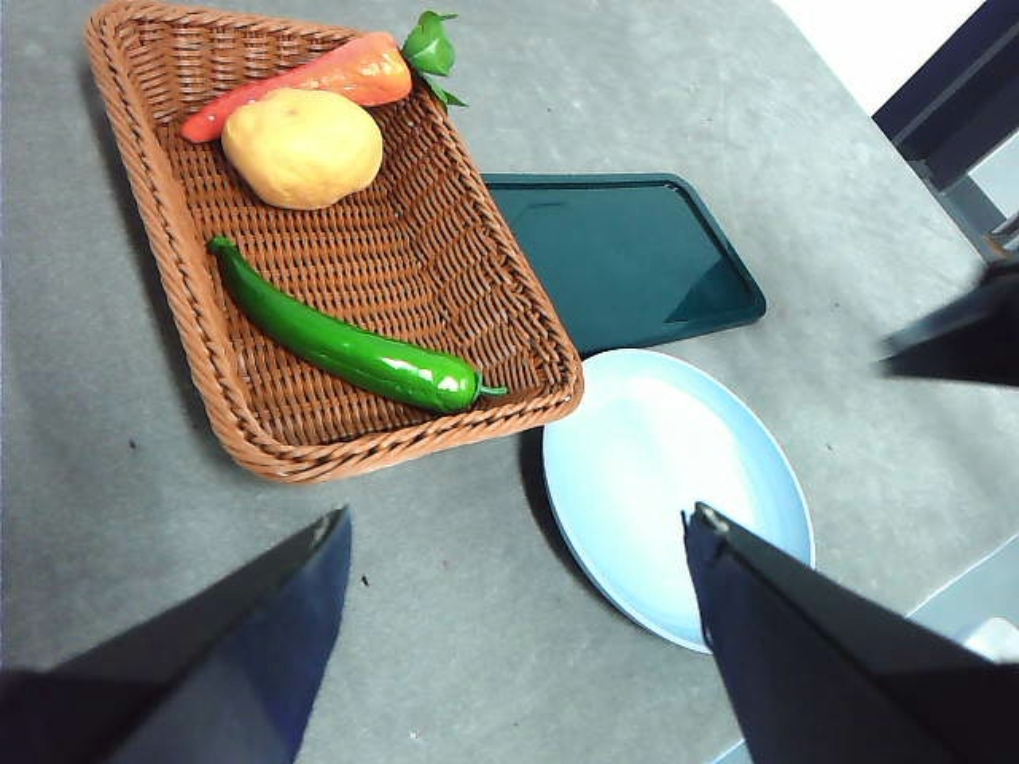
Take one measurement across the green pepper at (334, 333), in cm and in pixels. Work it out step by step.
Physical size ≈ 14.5 cm
Opposite edges: (223, 276), (471, 405)
Apparent size = sqrt((471 - 223)^2 + (405 - 276)^2) = 280 px
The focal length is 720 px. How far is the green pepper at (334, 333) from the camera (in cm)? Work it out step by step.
Depth = focal length * physical size / apparent size = 720 * 14.5 / 280 = 37.3 cm
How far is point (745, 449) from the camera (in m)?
0.511
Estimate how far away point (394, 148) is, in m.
0.482
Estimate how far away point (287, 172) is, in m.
0.396
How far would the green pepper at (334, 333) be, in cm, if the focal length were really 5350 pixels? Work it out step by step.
Depth = focal length * physical size / apparent size = 5350 * 14.5 / 280 = 277.1 cm
